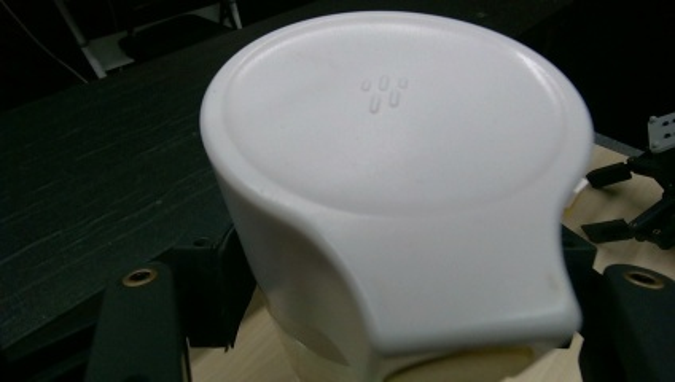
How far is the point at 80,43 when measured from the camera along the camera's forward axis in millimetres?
1945

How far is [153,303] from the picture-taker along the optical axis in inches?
2.41

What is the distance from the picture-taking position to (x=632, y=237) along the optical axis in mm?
347

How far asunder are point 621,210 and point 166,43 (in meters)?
1.962

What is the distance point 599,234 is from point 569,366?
0.160 metres

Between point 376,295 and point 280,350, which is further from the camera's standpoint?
point 280,350

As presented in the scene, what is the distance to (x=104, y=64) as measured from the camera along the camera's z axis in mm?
2017

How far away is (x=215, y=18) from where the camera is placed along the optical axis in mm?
2193

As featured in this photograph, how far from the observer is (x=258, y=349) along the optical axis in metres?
0.301

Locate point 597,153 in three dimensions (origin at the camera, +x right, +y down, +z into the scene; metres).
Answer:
(0.366, -0.053, 0.483)

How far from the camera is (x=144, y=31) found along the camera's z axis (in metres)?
1.899

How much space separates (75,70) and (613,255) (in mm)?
2698

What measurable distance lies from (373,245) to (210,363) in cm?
29.8

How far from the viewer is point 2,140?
0.249m

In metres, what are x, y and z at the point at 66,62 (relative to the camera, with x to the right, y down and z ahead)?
(-1.629, -0.771, 2.054)

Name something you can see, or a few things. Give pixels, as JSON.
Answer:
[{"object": "lid", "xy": [389, 158]}]
